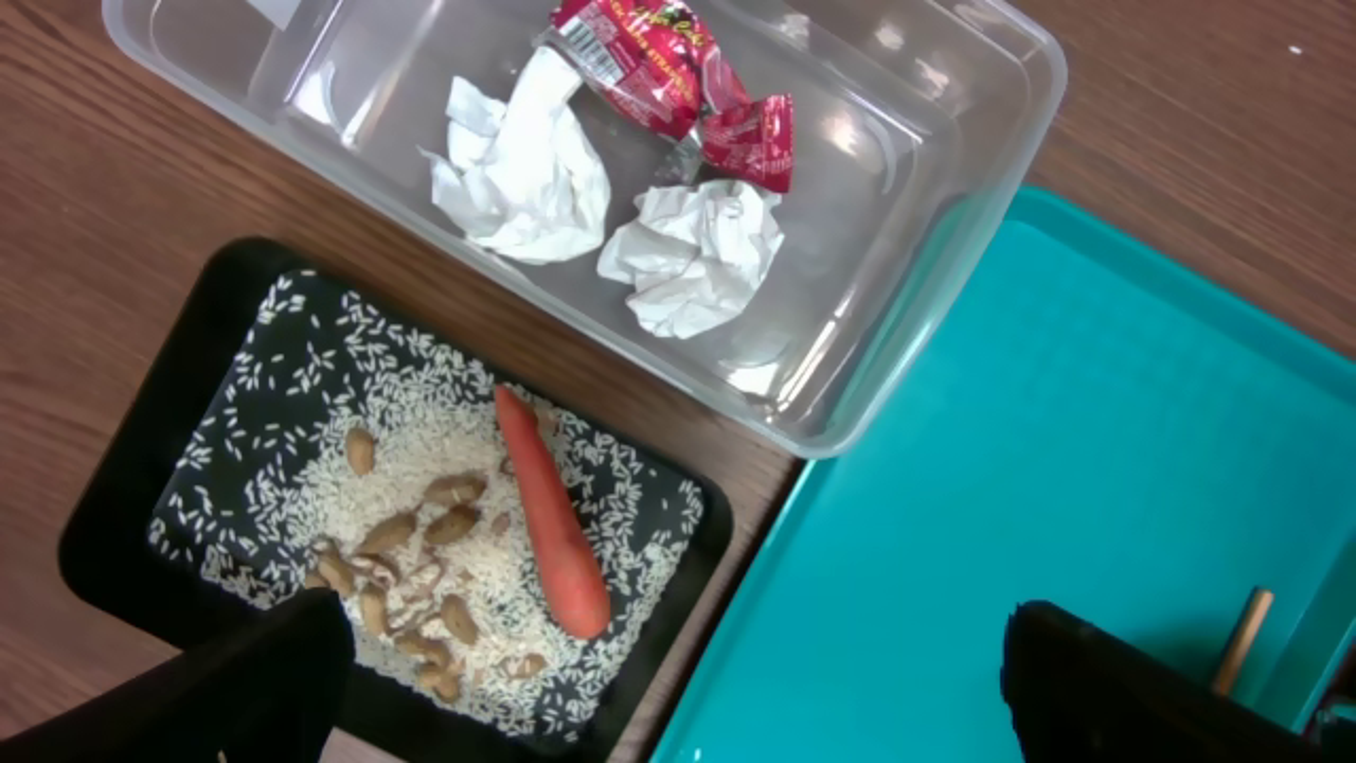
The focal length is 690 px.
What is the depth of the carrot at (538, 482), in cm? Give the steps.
Real size: about 12.6 cm
Edge pixels: (508, 389), (590, 636)
Apparent size = sqrt((590 - 508)^2 + (636 - 389)^2) = 260 px
Distance from the camera = focal length * real size / apparent size = 690 * 12.6 / 260 = 33.4 cm
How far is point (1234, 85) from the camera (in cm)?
36.5
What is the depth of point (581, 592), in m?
0.329
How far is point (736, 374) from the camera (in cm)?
35.5
